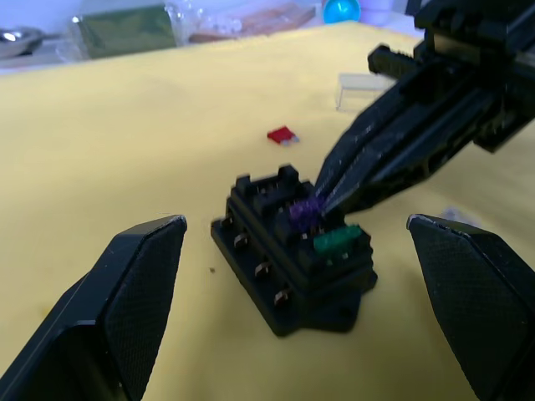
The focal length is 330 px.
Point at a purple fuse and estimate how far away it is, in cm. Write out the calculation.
Pixel: (305, 213)
Opposite edges: (291, 221), (321, 207)
Apparent size = sqrt((321 - 291)^2 + (221 - 207)^2) = 33 px
True size: about 1.3 cm
Distance = focal length * true size / apparent size = 330 * 1.3 / 33 = 13.0 cm
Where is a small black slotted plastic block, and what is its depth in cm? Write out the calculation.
Pixel: (276, 262)
Opposite edges: (253, 181), (350, 328)
Apparent size = sqrt((350 - 253)^2 + (328 - 181)^2) = 176 px
True size: about 7.4 cm
Distance = focal length * true size / apparent size = 330 * 7.4 / 176 = 13.9 cm
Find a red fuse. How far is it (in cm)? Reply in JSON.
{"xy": [281, 135], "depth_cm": 24.7}
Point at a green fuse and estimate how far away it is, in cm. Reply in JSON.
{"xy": [335, 242], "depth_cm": 11.8}
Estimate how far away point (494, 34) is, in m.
0.103
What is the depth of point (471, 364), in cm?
7.2
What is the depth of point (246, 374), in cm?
11.5
